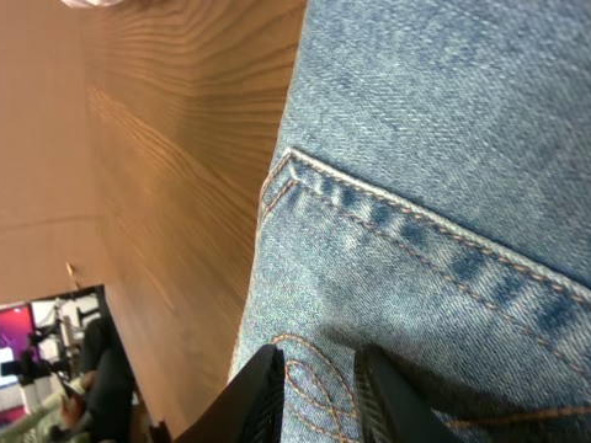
* **pixel (358, 38) depth value:** 7.6cm
* **lens-to-pixel (261, 37) distance:** 20.1cm
* **pixel (473, 188) camera depth:** 6.3cm
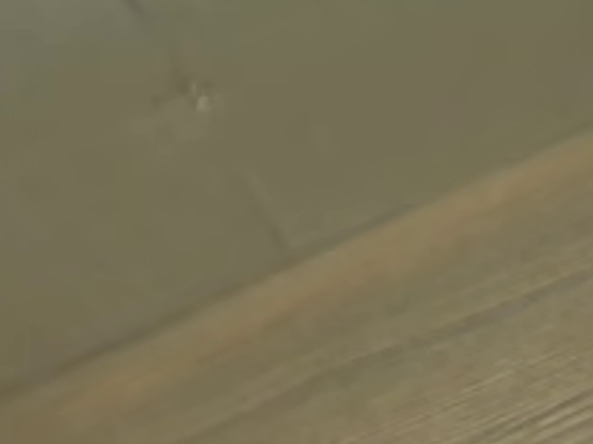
* **pixel (489, 162) depth value:** 61.7cm
* **lens-to-pixel (243, 281) distance:** 66.6cm
* **pixel (582, 42) camera depth:** 57.8cm
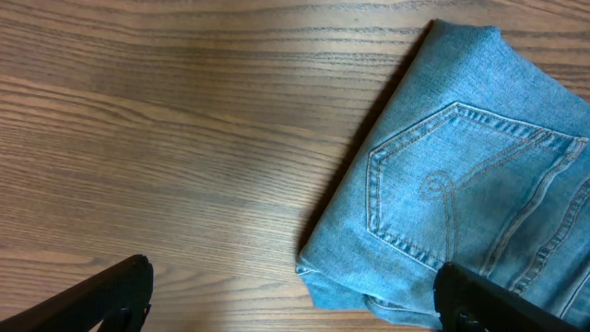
* **pixel (531, 22) depth value:** 21.7cm
* **lens-to-pixel (391, 162) distance:** 21.2cm
* **pixel (15, 305) camera depth:** 31.0cm
